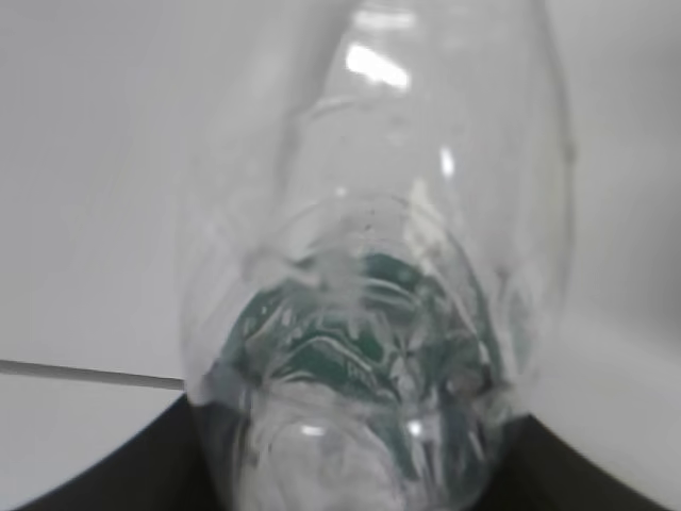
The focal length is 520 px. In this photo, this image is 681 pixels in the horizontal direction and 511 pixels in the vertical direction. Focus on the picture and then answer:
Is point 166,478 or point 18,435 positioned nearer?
point 166,478

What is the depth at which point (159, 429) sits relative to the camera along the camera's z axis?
8.4cm

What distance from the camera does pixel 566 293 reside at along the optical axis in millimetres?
262

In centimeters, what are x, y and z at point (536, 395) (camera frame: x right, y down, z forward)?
(9.5, 7.6, 25.9)

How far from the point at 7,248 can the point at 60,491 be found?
0.255 meters

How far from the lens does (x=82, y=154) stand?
0.278 meters

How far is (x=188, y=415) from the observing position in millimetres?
87

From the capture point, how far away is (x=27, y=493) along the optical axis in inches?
11.52

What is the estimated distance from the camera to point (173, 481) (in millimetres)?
70

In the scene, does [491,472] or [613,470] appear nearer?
[491,472]

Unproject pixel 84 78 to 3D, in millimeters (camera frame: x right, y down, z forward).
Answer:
(-136, -85, 276)

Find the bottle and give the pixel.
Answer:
(371, 266)

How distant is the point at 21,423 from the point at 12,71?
192mm

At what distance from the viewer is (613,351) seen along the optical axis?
241 mm

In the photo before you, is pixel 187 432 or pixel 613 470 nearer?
pixel 187 432

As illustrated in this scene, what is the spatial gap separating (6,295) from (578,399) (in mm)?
294

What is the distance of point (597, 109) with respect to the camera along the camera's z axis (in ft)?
0.894
